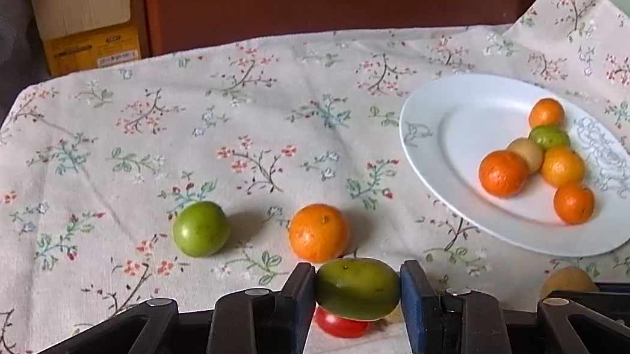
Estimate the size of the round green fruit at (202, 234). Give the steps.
True size ≈ 3.0 cm
Edge pixels: (188, 205), (213, 255)
Size in the image = √((213 − 188)² + (255 − 205)²) = 56 px
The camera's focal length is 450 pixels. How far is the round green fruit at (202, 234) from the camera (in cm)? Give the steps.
Distance from the camera = focal length × true size / size in the image = 450 × 3.0 / 56 = 24.1 cm
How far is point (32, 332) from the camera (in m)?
0.177
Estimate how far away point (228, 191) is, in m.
0.277
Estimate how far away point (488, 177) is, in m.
0.287
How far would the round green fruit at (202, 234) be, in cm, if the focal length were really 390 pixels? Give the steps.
Distance from the camera = focal length × true size / size in the image = 390 × 3.0 / 56 = 20.9 cm
